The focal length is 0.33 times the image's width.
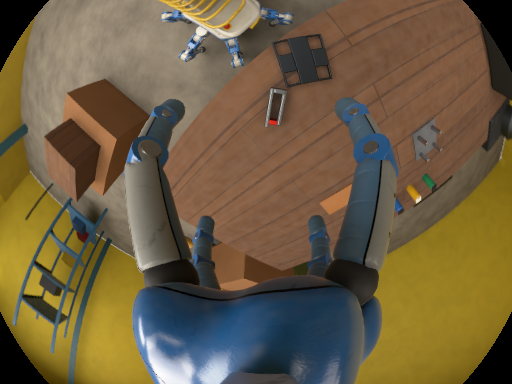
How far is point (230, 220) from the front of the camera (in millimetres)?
809

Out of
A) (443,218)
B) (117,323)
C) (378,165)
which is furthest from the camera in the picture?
(443,218)

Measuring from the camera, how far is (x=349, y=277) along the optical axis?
1.53 inches

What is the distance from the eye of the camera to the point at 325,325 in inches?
0.84

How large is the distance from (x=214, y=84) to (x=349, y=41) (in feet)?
3.157

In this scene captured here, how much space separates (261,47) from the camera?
2.728ft

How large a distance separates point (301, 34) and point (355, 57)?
17.3 cm

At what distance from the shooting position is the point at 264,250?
3.290 feet

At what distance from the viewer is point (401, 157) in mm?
537

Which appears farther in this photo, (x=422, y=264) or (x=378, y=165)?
(x=422, y=264)

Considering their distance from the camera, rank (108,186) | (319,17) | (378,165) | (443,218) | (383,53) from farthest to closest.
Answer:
1. (443,218)
2. (108,186)
3. (383,53)
4. (319,17)
5. (378,165)

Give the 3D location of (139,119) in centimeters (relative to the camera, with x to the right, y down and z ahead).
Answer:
(-89.9, -56.0, 101.5)

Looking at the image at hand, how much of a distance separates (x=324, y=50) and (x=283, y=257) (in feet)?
3.643

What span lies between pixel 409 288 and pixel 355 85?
13.090 ft

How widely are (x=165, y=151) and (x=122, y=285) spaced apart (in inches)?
173.74

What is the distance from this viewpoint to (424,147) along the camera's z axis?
47.6 centimetres

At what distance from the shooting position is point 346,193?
668 millimetres

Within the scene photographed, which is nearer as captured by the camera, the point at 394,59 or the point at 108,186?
the point at 394,59

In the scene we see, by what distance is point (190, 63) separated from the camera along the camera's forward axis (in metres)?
0.887

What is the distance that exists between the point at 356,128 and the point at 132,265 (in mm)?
4570

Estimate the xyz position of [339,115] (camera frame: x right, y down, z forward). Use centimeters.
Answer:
(5.3, -4.8, 9.1)

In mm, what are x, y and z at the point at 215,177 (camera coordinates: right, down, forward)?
(-155, -56, 638)

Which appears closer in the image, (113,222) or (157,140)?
(157,140)
